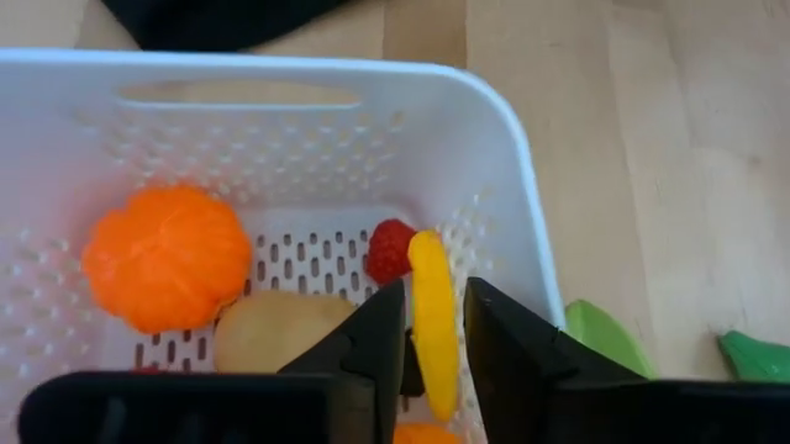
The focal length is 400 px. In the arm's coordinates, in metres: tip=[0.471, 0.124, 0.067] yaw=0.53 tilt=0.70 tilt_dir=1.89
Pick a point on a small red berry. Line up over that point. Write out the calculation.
Small red berry: at (389, 250)
Going straight down, the gripper lands at: (414, 309)
Offset right in the image: about -0.006 m
Offset up in the image: about 0.025 m
Image right, in the arm's axes = (cos(yaw), sin(yaw)) = (cos(0.53), sin(0.53)) = (0.863, 0.506)
Image up, in the arm's axes = (-sin(yaw), cos(yaw)) = (-0.506, 0.863)
Move = offset right * image right + offset up * image up = -0.006 * (0.863, 0.506) + 0.025 * (-0.506, 0.863) = (-0.018, 0.019) m
Goal = tip + move = (0.471, 0.124) + (-0.018, 0.019) = (0.453, 0.143) m
Distance to move = sqrt((-0.018)^2 + 0.019^2) = 0.026 m
Lined up to begin with (within 0.02 m)? 0.026 >= 0.02, so no
